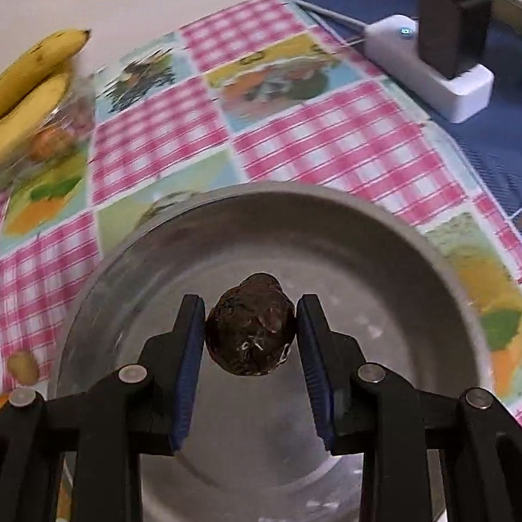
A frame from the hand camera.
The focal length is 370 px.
A gripper sweeps horizontally across the image from the left edge to the right edge. Which does it pass first, the charger or the dark wrinkled fruit at (249,333)? the dark wrinkled fruit
Were both items moved onto the same ray from the camera without changing their distances, which would be the occluded one, the charger or the dark wrinkled fruit at (249,333)? the charger
With the camera turning rightward, would whatever is at the centre of the current view leave the shot earlier or later than the charger? earlier
Suppose we store range-from-camera for the charger and the dark wrinkled fruit at (249,333). Which gets the minimum of the two ranges, the dark wrinkled fruit at (249,333) or the charger? the dark wrinkled fruit
